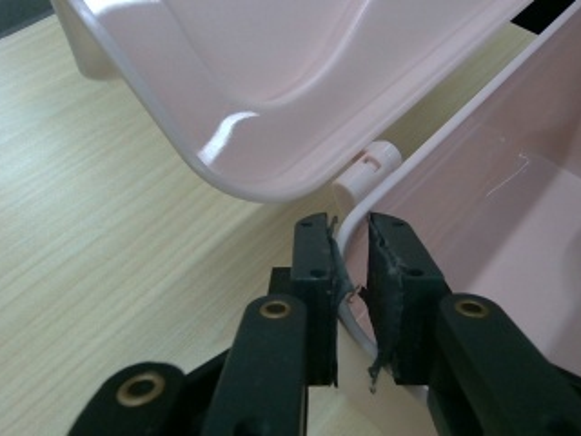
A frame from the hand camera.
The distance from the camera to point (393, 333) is 75 mm.
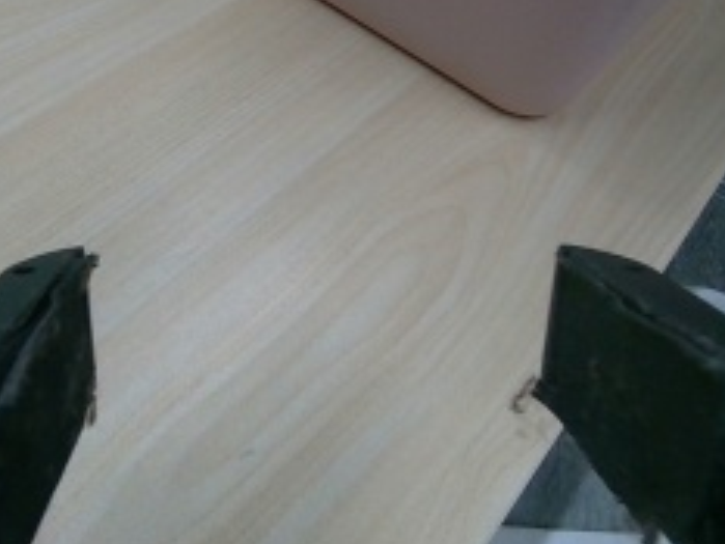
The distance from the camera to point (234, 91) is 241 mm.
